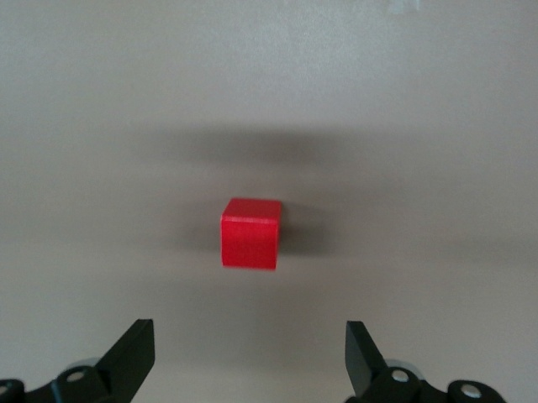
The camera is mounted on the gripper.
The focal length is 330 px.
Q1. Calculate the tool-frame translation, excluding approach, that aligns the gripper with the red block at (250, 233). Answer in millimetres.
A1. Left: 7 millimeters and up: 30 millimeters

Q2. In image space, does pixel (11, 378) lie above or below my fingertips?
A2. Below

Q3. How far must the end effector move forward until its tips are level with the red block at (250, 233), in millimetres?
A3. 107 millimeters

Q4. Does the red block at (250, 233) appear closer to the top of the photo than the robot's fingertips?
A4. Yes

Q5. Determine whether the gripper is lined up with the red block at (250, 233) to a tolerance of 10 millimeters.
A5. No

